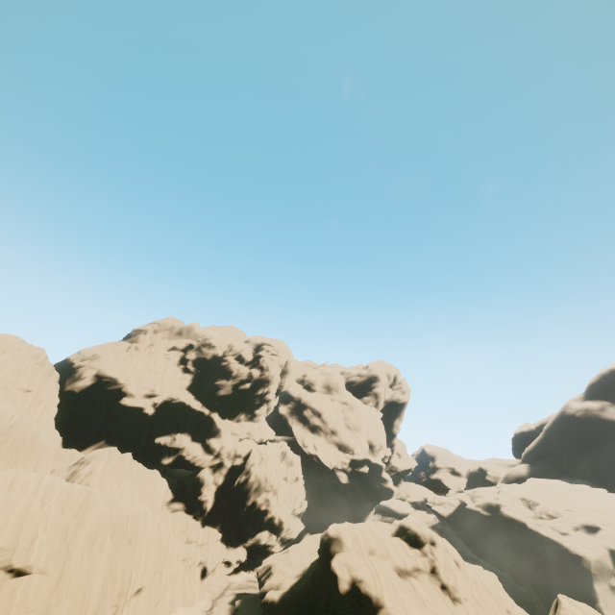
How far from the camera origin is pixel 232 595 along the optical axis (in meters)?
38.0

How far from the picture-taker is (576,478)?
222ft

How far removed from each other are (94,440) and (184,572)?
78.5 ft

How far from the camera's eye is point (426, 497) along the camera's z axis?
6625cm

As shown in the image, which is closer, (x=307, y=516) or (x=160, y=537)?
(x=160, y=537)

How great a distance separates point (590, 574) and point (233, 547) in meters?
47.3

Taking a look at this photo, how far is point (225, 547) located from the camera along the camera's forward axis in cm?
4469

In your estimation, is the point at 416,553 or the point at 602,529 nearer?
the point at 416,553

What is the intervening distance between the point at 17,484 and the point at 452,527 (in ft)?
237

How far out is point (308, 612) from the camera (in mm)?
26953

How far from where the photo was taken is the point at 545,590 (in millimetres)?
41219

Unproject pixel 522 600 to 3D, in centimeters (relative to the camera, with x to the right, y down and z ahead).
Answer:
(3405, 4639, 4875)

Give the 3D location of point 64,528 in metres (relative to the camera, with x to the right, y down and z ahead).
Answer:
(-17.38, 15.80, 22.03)

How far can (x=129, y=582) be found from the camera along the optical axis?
83.4 feet

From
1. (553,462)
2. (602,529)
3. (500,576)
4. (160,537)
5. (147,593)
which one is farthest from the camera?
(553,462)

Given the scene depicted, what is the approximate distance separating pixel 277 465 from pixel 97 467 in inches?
1093

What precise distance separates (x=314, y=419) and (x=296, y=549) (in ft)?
116

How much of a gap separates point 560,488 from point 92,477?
78.8 metres

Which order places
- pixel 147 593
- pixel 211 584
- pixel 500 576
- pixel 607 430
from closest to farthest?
pixel 147 593 < pixel 211 584 < pixel 500 576 < pixel 607 430

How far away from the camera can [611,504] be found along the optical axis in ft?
171

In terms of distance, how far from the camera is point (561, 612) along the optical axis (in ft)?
53.3

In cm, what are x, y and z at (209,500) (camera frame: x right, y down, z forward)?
(-1422, 2782, 4441)
